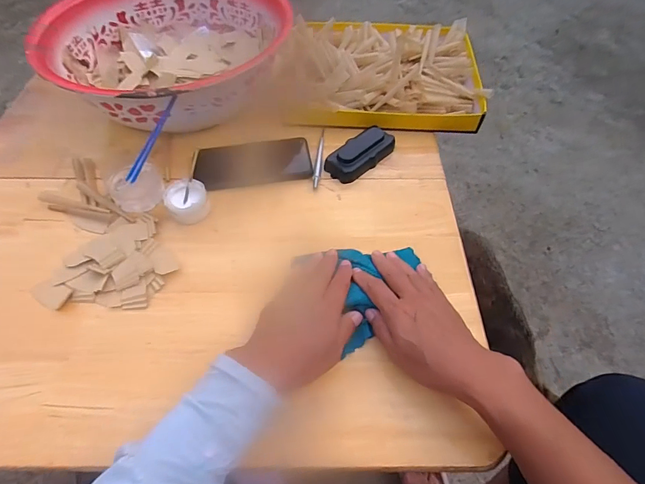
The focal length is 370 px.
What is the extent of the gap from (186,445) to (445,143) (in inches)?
50.70

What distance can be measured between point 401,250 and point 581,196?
3.481 ft

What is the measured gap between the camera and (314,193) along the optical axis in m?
0.499

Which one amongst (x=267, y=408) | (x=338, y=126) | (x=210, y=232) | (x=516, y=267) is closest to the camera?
(x=267, y=408)

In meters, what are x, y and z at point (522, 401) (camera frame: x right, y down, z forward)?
(0.157, 0.125, 0.293)

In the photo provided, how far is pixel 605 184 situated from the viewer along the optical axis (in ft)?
3.805

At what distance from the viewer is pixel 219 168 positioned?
21.39 inches

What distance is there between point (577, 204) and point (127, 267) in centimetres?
129.9

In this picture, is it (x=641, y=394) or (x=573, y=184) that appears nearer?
(x=641, y=394)

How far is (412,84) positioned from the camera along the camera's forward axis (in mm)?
570

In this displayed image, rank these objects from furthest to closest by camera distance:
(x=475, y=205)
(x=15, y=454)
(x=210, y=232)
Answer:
(x=475, y=205)
(x=210, y=232)
(x=15, y=454)

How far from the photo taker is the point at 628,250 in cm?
105.1

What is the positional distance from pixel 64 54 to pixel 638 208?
4.843 ft

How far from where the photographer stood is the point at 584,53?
1.654 metres

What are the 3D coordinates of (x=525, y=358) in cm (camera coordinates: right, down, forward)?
(39.9, 22.9, 73.2)

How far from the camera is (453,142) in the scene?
52.24 inches

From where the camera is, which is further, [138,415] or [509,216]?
[509,216]

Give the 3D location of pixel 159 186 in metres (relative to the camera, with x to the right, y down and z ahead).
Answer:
(-0.210, -0.072, 0.479)

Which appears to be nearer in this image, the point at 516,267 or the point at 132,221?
the point at 132,221

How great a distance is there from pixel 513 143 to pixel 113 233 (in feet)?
4.227

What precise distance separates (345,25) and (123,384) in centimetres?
62.7

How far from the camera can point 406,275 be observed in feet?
1.299

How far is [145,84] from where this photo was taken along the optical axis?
581 mm
